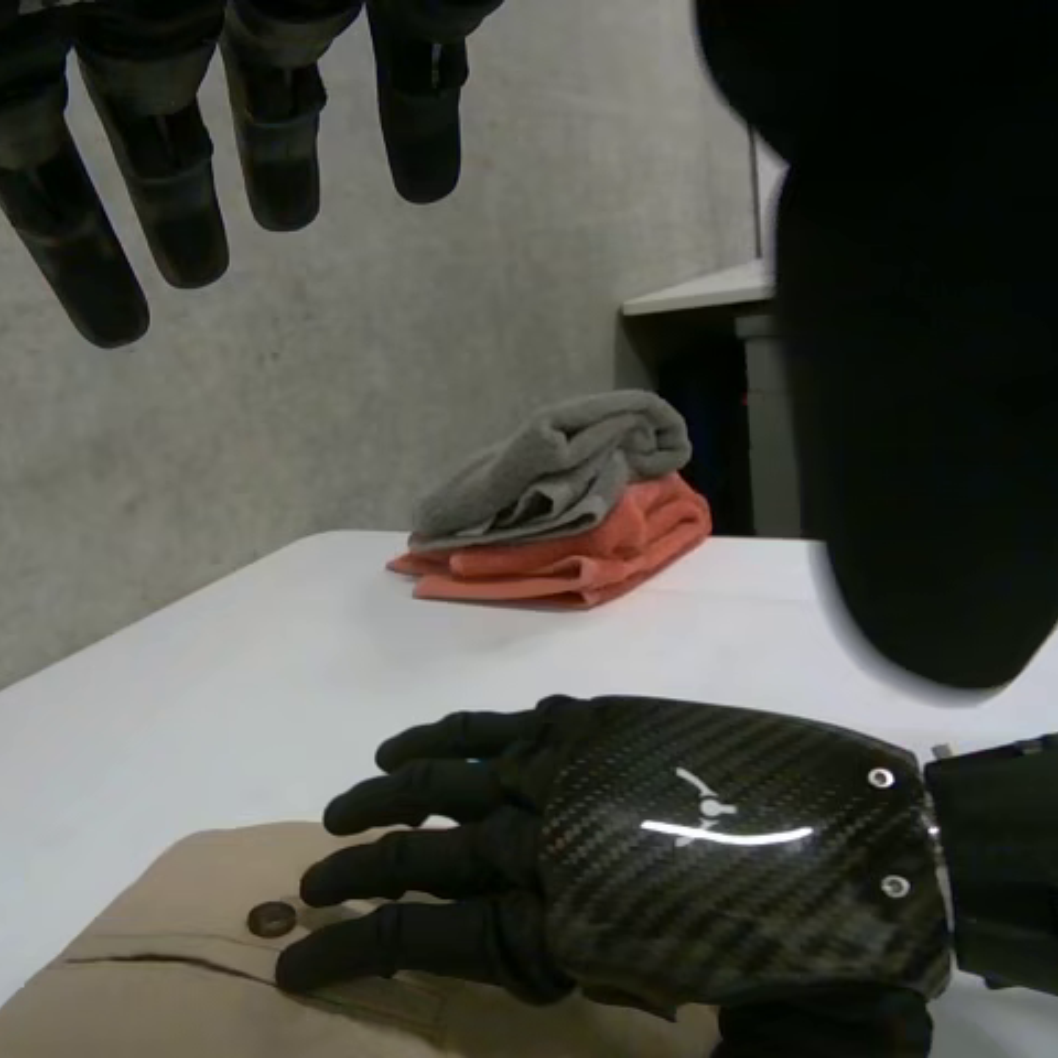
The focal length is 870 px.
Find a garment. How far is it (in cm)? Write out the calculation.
Pixel: (660, 519)
Endpoints: (435, 599), (709, 515)
Size in the image = sqrt((709 - 435)^2 + (599 - 515)^2) = 287 px
Actual size: about 24.5 cm
Distance = focal length * actual size / size in the image = 870 * 24.5 / 287 = 74.3 cm
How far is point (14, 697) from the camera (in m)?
0.702
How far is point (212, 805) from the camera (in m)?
0.485
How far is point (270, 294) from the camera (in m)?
0.959
